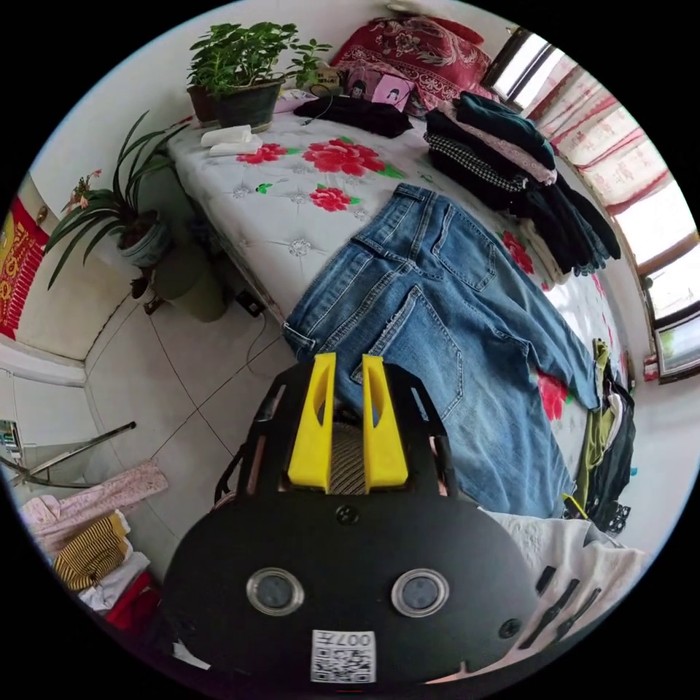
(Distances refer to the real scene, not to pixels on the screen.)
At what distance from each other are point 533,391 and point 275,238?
1.682 ft

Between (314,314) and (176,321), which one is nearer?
(314,314)

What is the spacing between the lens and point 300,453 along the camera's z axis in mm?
67

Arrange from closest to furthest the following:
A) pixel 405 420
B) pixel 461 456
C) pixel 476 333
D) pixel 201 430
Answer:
1. pixel 405 420
2. pixel 461 456
3. pixel 476 333
4. pixel 201 430

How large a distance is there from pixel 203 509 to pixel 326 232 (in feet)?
4.404

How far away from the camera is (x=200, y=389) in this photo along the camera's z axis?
0.850m

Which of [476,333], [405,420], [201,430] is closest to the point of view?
[405,420]

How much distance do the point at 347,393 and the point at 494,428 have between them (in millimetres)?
242

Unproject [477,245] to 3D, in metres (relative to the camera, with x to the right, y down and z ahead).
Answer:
(0.238, -0.209, 0.312)

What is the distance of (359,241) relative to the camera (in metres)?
0.275

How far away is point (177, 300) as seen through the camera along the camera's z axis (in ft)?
2.006

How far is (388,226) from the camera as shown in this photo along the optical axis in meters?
0.291

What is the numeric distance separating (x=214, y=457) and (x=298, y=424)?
3.594 ft

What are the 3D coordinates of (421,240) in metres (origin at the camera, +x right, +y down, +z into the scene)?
(0.110, -0.183, 0.284)

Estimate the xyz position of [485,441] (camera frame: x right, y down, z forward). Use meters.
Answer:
(0.201, 0.129, 0.254)

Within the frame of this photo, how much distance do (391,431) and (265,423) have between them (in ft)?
0.166

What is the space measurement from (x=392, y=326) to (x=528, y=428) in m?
0.330

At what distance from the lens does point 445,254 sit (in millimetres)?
295

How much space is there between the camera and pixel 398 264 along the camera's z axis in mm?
268

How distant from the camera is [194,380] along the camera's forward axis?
2.787 feet

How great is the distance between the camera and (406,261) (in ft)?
0.891

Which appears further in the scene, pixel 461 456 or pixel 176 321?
pixel 176 321
